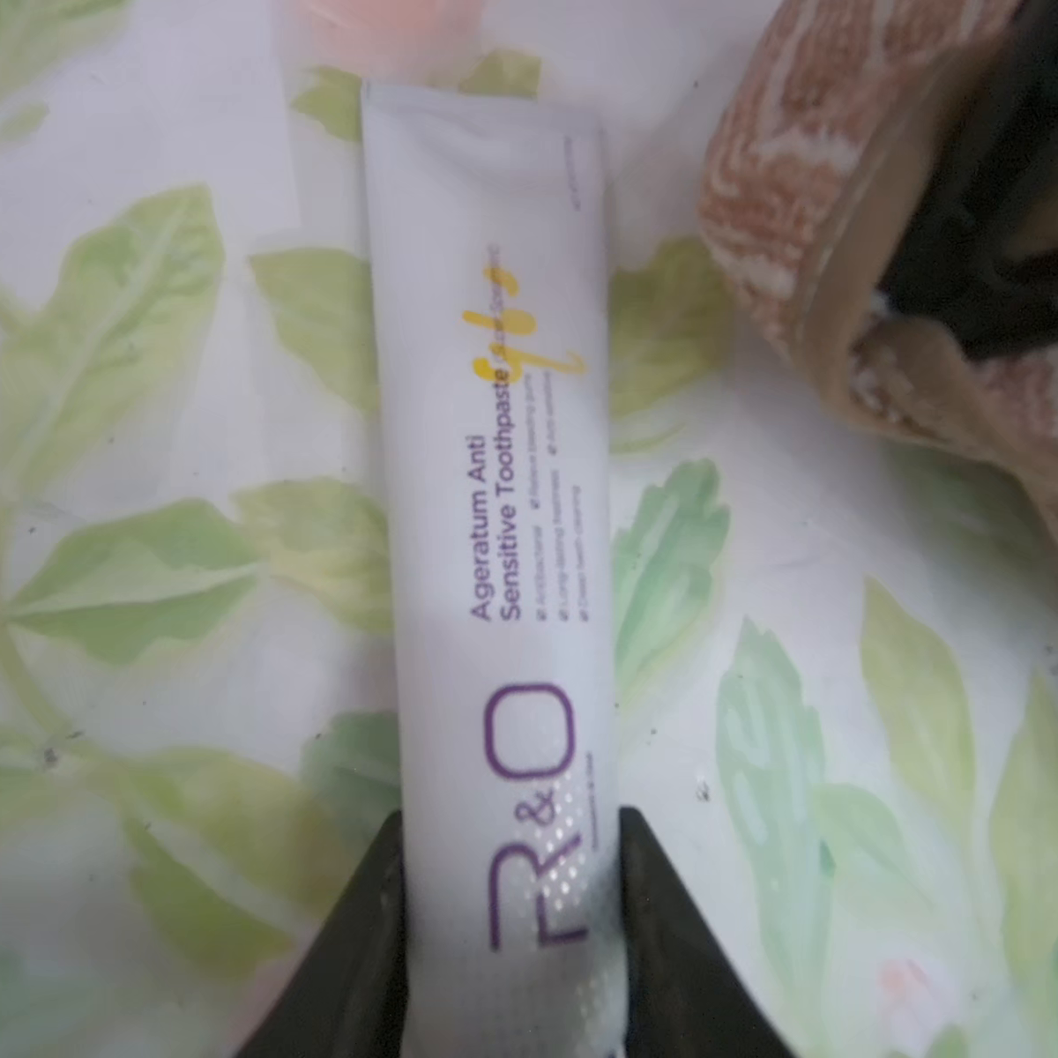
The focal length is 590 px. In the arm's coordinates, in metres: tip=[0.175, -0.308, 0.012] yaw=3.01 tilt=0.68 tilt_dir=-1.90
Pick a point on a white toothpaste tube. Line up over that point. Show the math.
White toothpaste tube: at (497, 513)
Where the gripper would land: (527, 852)
Error right in the image ≈ -0.007 m
Error up in the image ≈ 0.050 m
Image right, in the arm's axes = (cos(yaw), sin(yaw)) = (cos(3.01), sin(3.01)) = (-0.991, 0.131)
Image up, in the arm's axes = (-sin(yaw), cos(yaw)) = (-0.131, -0.991)
Move = error right × image right + error up × image up = -0.007 × (-0.991, 0.131) + 0.050 × (-0.131, -0.991) = (0.000, -0.050) m
New position = tip + move = (0.175, -0.308) + (0.000, -0.050) = (0.175, -0.358) m
Distance to move = √(0.000² + (-0.050)²) = 0.050 m
Lined up to begin with (within 0.02 m)? 0.050 ≥ 0.02, so no
